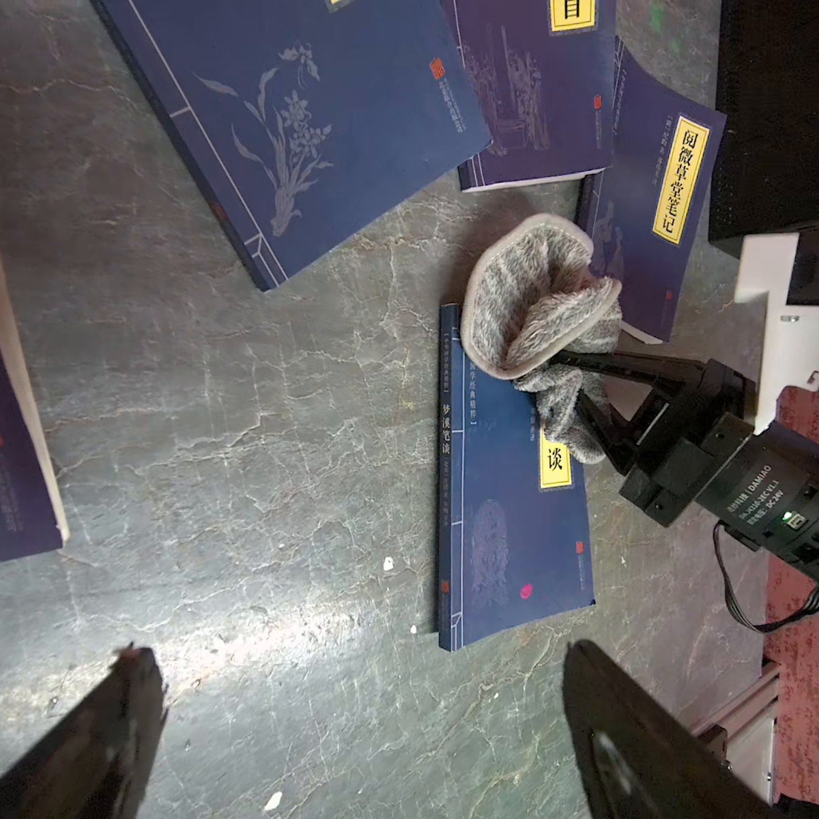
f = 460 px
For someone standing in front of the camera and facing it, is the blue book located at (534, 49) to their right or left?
left
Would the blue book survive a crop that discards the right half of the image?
no
